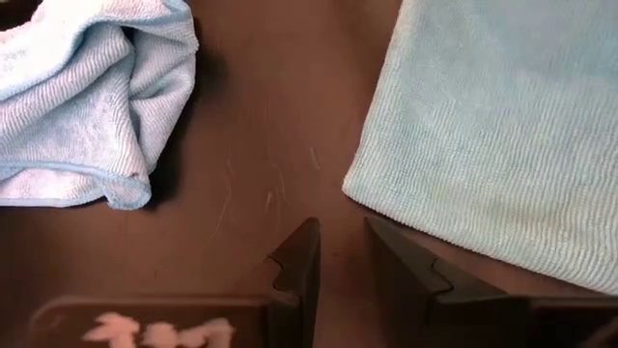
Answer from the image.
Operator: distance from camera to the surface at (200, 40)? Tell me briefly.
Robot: The depth is 22.2 centimetres.
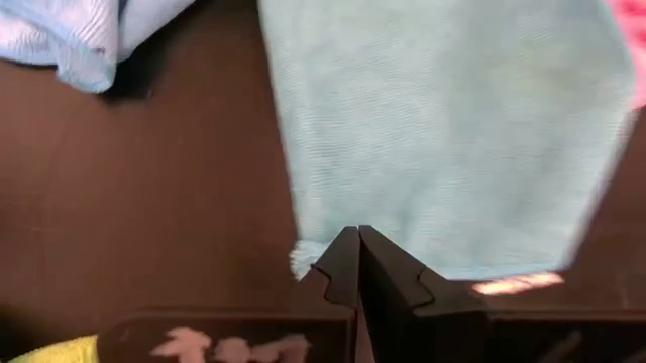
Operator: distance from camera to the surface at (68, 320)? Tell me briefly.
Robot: The depth is 16.2 centimetres.
